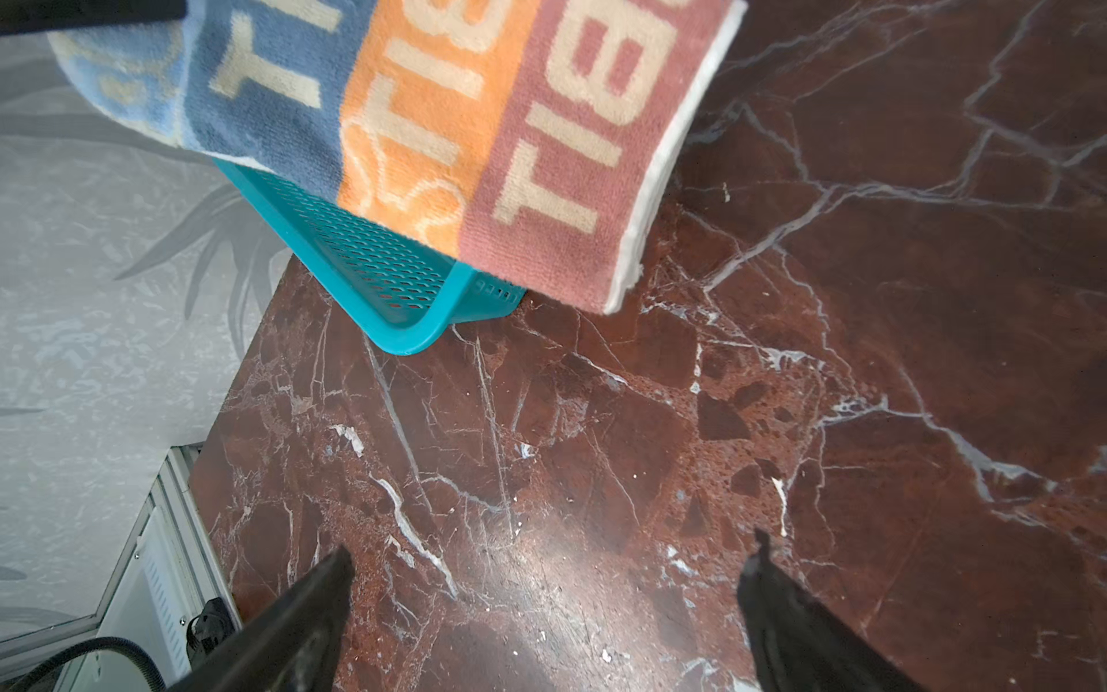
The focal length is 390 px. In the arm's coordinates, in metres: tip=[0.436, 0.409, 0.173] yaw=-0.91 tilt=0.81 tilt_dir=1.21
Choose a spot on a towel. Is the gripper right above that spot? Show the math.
Towel: at (486, 123)
Where the gripper would land: (665, 488)
Offset right in the image ≈ -0.036 m
Offset up in the image ≈ 0.148 m
Image right, in the arm's axes = (cos(yaw), sin(yaw)) = (cos(-0.91), sin(-0.91)) = (0.614, -0.790)
Image up, in the arm's axes = (-sin(yaw), cos(yaw)) = (0.790, 0.614)
Move = offset right · image right + offset up · image up = -0.036 · (0.614, -0.790) + 0.148 · (0.790, 0.614) = (0.095, 0.119) m
New position = tip + move = (0.436, 0.409) + (0.095, 0.119) = (0.531, 0.528) m
Length of the move = √(0.095² + 0.119²) = 0.152 m
Lined up (within 0.02 m)? 0.152 ≥ 0.02, so no
